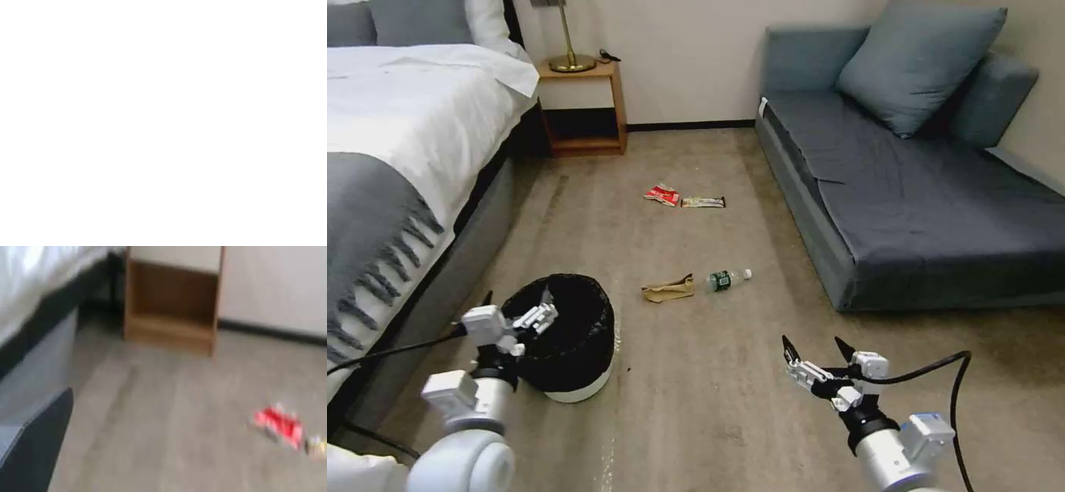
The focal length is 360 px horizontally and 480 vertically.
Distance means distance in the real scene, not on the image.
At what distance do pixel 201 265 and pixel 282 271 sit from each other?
1.664ft

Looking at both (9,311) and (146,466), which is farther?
(146,466)

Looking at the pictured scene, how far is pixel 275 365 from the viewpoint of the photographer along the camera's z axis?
158.4cm

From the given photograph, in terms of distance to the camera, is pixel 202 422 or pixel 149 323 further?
pixel 149 323

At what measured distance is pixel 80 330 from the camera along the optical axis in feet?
5.495

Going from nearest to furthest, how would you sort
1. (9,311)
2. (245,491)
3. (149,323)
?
(9,311) < (245,491) < (149,323)

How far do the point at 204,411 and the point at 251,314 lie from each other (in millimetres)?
771

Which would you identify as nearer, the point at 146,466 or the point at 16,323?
the point at 16,323

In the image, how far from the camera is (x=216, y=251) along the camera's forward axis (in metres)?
1.462

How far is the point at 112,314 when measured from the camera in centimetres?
188.4

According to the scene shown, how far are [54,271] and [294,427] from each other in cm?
77.5

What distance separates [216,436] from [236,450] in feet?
0.249

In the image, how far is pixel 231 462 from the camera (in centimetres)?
100.1

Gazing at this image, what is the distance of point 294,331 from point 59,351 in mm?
1240

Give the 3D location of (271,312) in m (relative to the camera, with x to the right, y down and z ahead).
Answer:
(0.544, -0.216, 1.823)

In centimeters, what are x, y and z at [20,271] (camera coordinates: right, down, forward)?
(-26.3, -13.5, 69.9)

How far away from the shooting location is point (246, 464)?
1001 mm

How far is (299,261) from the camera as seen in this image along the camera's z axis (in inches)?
68.24

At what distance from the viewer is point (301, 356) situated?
1.701 meters

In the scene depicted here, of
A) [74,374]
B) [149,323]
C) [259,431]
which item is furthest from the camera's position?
[149,323]

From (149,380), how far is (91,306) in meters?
0.710

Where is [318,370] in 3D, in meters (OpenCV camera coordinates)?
(0.693, 0.006, 1.585)

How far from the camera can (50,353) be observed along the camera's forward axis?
39.11 inches
